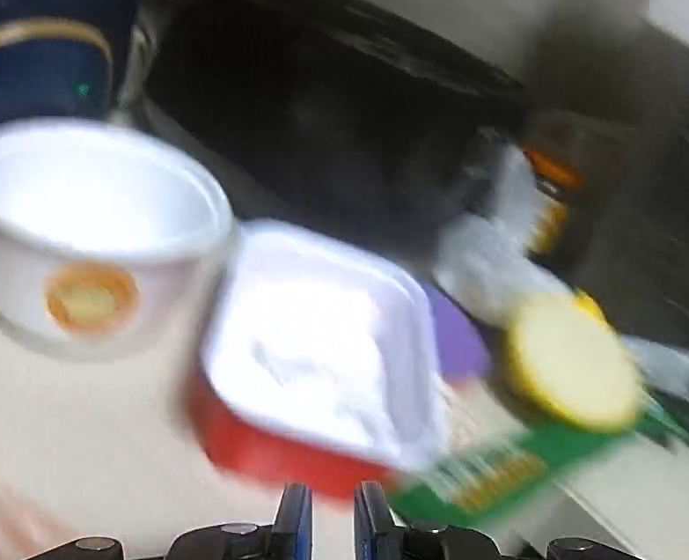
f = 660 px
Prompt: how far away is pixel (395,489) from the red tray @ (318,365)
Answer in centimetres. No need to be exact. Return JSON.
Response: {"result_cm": 10}

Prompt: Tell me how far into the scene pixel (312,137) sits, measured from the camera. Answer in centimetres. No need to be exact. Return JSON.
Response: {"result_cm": 45}

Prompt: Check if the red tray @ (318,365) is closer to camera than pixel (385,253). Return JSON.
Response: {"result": true}

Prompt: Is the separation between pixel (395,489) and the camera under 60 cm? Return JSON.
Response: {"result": true}

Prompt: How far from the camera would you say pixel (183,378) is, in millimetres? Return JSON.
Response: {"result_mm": 348}

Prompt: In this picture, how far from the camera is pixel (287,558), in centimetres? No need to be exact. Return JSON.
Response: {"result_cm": 10}

